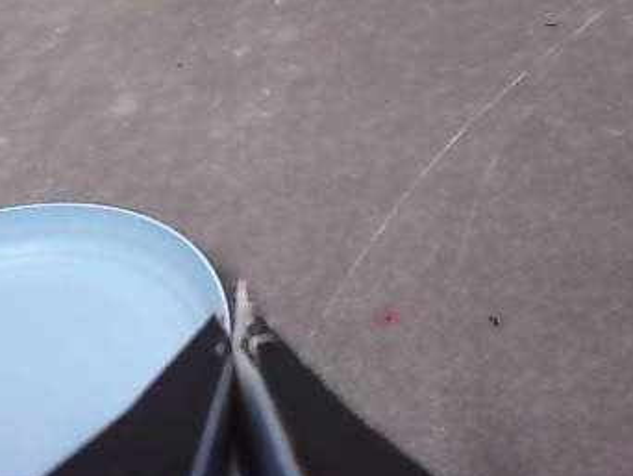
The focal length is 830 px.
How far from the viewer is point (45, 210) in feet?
1.17

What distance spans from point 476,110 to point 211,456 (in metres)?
0.35

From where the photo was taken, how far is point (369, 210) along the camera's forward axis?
368 mm

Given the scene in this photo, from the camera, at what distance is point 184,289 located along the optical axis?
32.2cm

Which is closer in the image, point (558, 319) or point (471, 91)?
point (558, 319)

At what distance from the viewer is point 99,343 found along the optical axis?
1.031 ft

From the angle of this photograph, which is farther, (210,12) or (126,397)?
(210,12)

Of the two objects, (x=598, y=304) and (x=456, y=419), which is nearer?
(x=456, y=419)

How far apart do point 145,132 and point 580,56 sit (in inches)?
9.31

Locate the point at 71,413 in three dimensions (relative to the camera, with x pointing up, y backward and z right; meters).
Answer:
(-0.061, -0.287, -0.085)

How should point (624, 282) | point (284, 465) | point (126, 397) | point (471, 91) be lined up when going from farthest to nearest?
point (471, 91)
point (624, 282)
point (126, 397)
point (284, 465)

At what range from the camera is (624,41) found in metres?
0.46

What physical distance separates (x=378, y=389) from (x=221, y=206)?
5.28 inches

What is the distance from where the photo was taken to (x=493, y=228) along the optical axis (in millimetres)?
348

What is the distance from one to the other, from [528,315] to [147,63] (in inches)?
12.47

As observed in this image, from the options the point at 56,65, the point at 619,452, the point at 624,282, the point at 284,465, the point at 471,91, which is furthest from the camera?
the point at 56,65

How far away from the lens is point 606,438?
0.868 ft

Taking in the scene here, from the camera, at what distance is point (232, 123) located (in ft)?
1.47

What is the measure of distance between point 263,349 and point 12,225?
10.81 inches

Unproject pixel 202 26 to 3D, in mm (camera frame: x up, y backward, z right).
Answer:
(146, -564, -78)

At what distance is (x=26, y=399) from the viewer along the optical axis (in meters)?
0.29

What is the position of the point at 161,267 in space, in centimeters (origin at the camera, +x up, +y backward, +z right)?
(-1.2, -33.3, -6.2)

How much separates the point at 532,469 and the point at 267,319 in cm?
10.9
